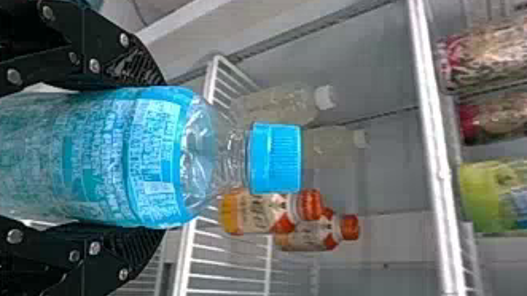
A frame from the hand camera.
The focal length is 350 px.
1. Which way does the blue-capped bottle at [121, 158] need to move relative to the camera to reach the similar orange-capped bottle at [253, 214], farther or closer?
Farther.
2. Does the blue cap at [274, 159] have a width larger than 0.049 metres? True or false?
False.
3. Can you tell whether the similar orange-capped bottle at [253, 214] is farther from the camera or closer to it than the blue cap at [274, 159]?
Farther.
4. With the blue-capped bottle at [121, 158] as the goal, is the required motion of the similar orange-capped bottle at [253, 214] to the left or to the right in the image?
Left.
5. Imagine someone sliding the blue-capped bottle at [121, 158] over to the blue cap at [274, 159]. Right or left, in the image?
Right.
6. The direction from the similar orange-capped bottle at [253, 214] to the blue-capped bottle at [121, 158] in the image: down or up?
Up.
7. To be placed on the blue cap at [274, 159], does the similar orange-capped bottle at [253, 214] have to go down or up in the frame?
Up.
